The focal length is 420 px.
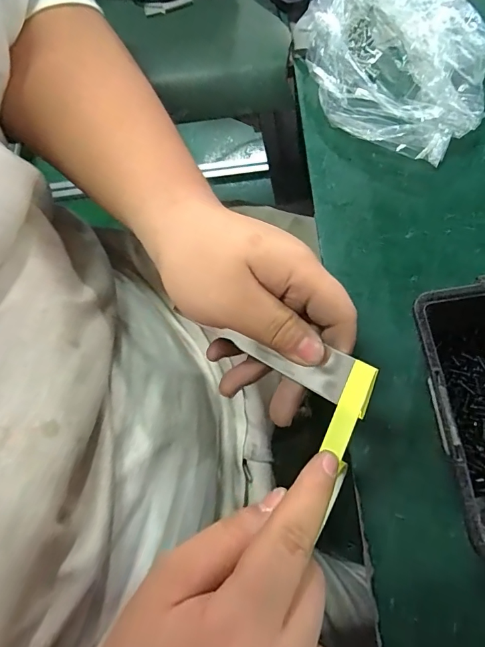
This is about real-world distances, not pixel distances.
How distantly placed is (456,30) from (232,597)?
1.202 feet

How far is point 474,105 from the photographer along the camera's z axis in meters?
0.269

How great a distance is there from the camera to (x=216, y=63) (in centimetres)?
33.3

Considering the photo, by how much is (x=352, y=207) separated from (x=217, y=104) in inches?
6.09

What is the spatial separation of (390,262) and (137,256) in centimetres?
24.0

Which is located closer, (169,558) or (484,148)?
(169,558)

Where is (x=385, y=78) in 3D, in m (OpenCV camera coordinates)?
(0.120, -0.205, 0.302)

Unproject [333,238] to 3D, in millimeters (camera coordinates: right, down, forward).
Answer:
(68, -65, 289)

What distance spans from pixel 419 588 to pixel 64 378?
220 millimetres

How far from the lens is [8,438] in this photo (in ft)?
0.728

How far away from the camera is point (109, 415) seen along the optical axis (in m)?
0.279

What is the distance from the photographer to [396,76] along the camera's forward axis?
0.296 m

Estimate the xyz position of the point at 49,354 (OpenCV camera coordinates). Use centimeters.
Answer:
(-9.7, 1.1, 24.3)

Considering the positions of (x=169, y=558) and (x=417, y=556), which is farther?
(x=417, y=556)

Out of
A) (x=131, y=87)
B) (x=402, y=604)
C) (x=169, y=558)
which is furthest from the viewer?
(x=131, y=87)

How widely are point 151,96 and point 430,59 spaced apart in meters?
0.214

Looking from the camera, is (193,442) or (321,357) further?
(193,442)

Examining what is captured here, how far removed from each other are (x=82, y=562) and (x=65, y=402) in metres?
0.081

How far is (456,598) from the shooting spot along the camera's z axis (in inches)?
9.46

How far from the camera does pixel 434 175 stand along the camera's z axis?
0.925 ft

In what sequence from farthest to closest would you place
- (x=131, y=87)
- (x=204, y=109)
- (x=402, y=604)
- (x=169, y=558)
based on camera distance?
(x=204, y=109) → (x=131, y=87) → (x=402, y=604) → (x=169, y=558)

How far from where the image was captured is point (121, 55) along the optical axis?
27.4 centimetres

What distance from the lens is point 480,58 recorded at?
25.5 cm
